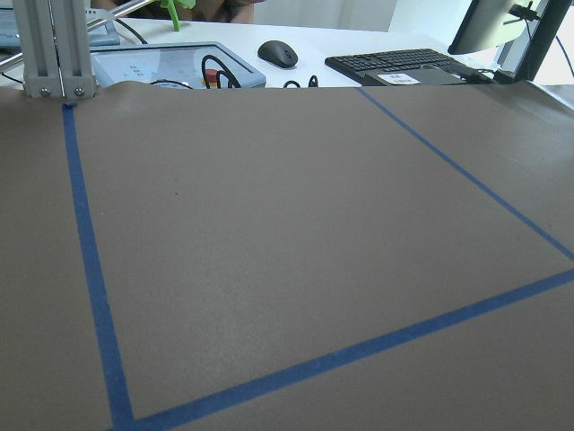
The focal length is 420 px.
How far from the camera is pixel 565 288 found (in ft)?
1.143

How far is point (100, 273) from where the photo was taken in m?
0.278

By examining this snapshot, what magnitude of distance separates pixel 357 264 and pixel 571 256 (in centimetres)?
21.8

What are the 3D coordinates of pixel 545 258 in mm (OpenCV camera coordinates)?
(235, 37, 377)

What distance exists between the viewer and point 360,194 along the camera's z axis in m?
0.407

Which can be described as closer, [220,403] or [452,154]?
[220,403]

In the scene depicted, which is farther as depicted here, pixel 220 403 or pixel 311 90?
pixel 311 90

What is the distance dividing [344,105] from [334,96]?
29 mm

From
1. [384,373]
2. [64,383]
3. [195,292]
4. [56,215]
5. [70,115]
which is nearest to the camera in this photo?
[64,383]

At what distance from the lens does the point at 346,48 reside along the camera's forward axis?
1097mm

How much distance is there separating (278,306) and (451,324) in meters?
0.124

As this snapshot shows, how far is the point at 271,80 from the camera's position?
2.762 ft

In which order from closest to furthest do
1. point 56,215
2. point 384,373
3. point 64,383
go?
point 64,383 → point 384,373 → point 56,215

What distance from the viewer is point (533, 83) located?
0.788 meters

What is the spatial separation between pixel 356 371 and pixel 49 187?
27.5 centimetres

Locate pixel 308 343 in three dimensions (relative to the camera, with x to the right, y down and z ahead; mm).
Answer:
(14, 79, 262)

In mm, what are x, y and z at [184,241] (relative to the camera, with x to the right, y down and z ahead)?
(-77, 19, 314)

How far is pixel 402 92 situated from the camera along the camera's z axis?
0.650m

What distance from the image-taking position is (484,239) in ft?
1.257

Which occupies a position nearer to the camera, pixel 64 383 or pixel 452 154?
pixel 64 383

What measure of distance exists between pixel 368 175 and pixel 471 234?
0.116m

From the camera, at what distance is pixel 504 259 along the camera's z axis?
1.195 ft

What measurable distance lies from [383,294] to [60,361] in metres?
0.211
